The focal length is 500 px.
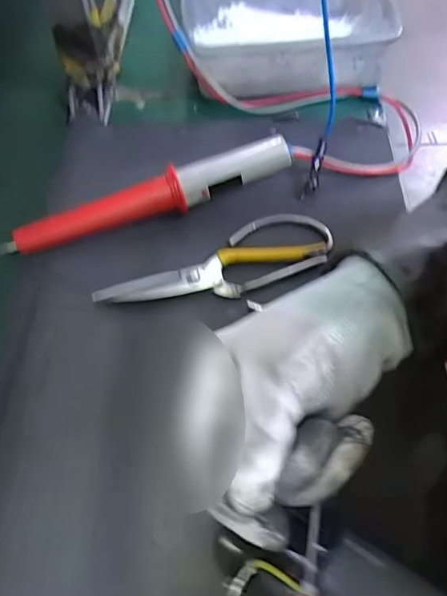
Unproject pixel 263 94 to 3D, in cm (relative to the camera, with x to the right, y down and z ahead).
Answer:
(4.4, -22.0, 53.8)

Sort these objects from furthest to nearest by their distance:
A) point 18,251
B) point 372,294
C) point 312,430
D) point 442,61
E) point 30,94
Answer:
1. point 442,61
2. point 30,94
3. point 18,251
4. point 372,294
5. point 312,430

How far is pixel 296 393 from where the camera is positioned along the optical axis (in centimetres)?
20.4

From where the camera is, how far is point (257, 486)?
20.0cm

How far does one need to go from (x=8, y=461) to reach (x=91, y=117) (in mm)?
358

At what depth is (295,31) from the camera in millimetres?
626

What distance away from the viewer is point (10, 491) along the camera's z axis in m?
0.34

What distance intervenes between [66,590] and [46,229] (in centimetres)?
27.0

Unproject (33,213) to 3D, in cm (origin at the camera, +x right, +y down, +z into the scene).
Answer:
(-27.4, -12.2, 72.3)

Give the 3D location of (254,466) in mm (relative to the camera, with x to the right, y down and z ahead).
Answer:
(13, 69, 201)

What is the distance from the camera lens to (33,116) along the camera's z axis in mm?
606

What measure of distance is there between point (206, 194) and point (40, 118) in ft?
0.98

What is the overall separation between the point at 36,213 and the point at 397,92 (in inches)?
50.62

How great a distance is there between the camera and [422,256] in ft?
0.81

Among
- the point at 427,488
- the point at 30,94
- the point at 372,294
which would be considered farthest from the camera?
the point at 30,94

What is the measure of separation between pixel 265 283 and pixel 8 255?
220 mm

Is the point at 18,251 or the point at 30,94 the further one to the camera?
the point at 30,94

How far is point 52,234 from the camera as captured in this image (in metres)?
0.42

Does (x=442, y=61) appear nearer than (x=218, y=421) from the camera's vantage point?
No

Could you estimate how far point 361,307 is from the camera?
228 mm

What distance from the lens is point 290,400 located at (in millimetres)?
204

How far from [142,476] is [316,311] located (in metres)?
0.19

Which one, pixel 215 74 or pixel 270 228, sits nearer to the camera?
pixel 270 228
